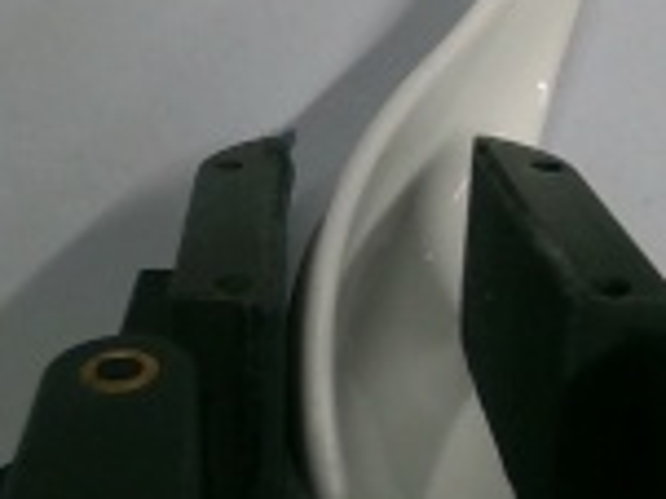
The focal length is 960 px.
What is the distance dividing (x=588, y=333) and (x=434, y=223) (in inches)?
1.31

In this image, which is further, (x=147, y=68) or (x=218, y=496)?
(x=147, y=68)

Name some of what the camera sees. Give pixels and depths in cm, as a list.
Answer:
- spoon (509, 28): 11.0 cm

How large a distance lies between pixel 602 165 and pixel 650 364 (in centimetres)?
5.5

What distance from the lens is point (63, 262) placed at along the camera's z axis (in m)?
0.110

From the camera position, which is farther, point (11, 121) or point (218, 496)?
point (11, 121)

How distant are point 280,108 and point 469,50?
0.089ft

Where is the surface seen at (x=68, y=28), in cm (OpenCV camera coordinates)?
(-3.3, -2.8, 11.7)

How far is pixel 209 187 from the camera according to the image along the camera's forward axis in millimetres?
89

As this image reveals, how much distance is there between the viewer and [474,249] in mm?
96

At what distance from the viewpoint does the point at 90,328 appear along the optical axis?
0.358ft

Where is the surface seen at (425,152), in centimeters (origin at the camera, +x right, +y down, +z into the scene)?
(1.0, -1.1, 10.3)

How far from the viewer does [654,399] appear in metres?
0.072

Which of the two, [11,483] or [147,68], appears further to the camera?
[147,68]

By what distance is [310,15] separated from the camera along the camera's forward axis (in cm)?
12.4

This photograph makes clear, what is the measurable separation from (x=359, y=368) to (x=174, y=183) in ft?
0.115

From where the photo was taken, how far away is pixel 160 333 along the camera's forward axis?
78 millimetres

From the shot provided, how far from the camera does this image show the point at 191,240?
0.264 ft
